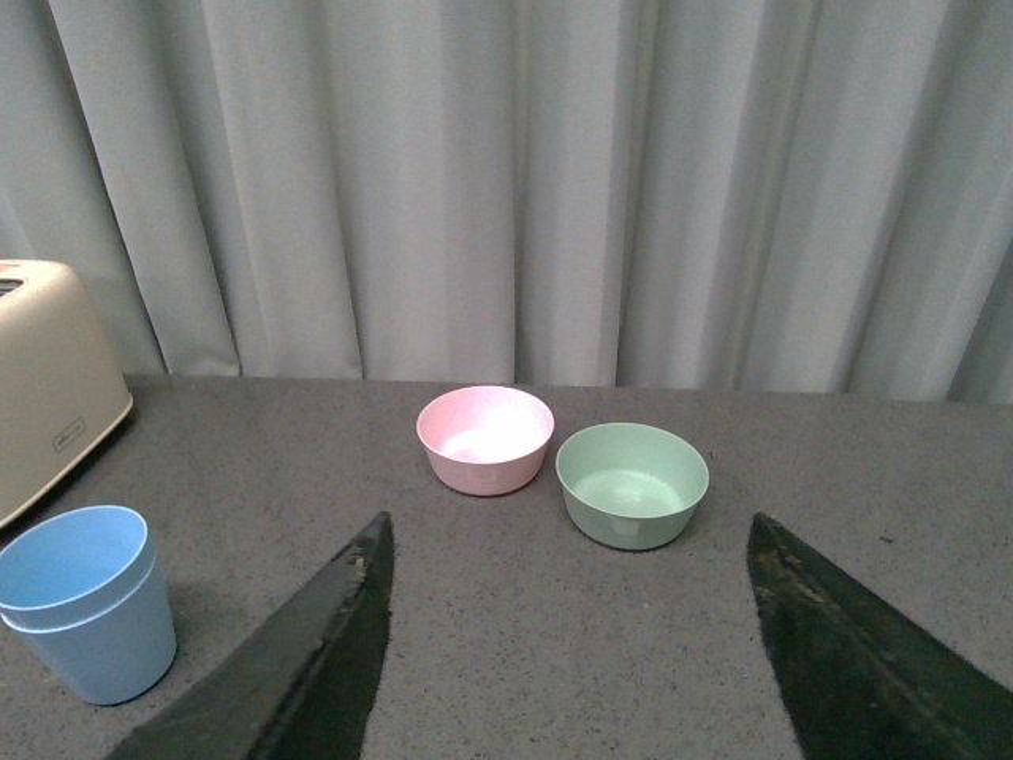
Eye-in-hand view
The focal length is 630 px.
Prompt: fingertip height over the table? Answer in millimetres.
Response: 278 mm

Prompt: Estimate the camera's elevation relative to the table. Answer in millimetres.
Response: 348 mm

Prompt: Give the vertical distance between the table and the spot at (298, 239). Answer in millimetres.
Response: 169 mm

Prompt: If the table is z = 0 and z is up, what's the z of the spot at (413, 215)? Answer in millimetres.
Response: 190 mm

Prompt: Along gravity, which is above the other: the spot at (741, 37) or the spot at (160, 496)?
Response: the spot at (741, 37)

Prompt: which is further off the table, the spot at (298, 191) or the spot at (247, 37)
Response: the spot at (247, 37)

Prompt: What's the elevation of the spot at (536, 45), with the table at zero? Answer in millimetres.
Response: 335 mm

